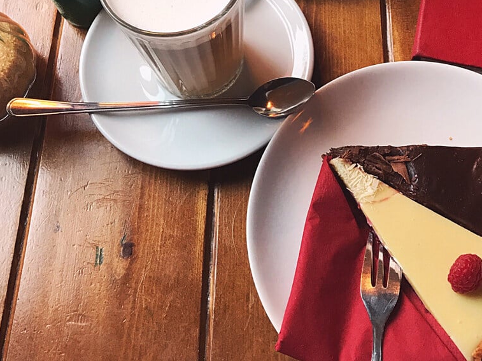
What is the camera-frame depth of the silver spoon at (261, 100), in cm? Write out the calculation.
Edge pixels: (12, 116), (314, 93)
Physical size across the view: about 18.5 cm
Size in the image = sqrt((314 - 12)^2 + (116 - 93)^2) = 303 px
Focal length: about 940 px
Distance = focal length * physical size / size in the image = 940 * 18.5 / 303 = 57.4 cm
